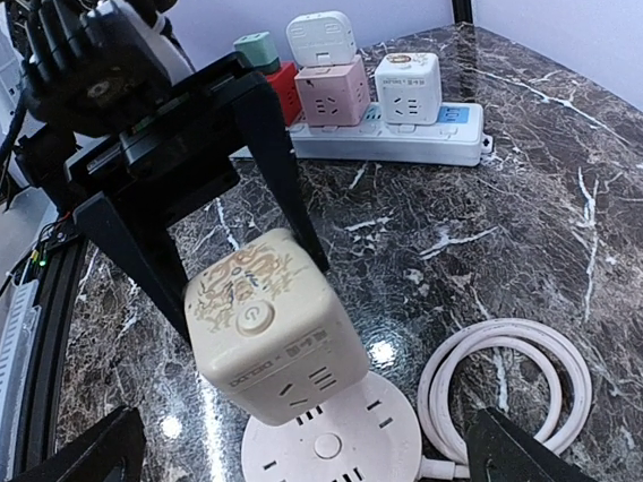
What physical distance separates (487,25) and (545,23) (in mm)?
169

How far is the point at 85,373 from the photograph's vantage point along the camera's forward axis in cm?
29.2

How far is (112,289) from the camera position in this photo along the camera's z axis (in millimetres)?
361

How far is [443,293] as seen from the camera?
0.270 meters

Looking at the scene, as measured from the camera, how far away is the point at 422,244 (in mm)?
305

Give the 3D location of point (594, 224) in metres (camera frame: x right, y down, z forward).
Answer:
(0.229, -0.013, 0.270)

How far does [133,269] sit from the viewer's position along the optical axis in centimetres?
15.1

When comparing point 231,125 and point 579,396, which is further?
point 579,396

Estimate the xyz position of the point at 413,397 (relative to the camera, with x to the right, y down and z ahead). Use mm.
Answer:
(58, 97, 224)

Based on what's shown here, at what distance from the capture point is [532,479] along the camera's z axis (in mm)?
62

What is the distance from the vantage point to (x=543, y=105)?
1.296ft

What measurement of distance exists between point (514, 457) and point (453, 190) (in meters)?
0.292

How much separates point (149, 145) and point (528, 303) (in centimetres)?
25.2

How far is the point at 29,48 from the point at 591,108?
0.516 metres

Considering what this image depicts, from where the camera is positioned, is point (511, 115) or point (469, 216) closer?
point (469, 216)

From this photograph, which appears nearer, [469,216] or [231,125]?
[231,125]

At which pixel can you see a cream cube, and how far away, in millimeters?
(266,323), 128 millimeters

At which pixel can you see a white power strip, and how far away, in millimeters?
(391, 136), 365 millimeters

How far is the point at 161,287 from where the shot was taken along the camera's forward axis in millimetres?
154

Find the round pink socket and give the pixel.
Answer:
(340,459)
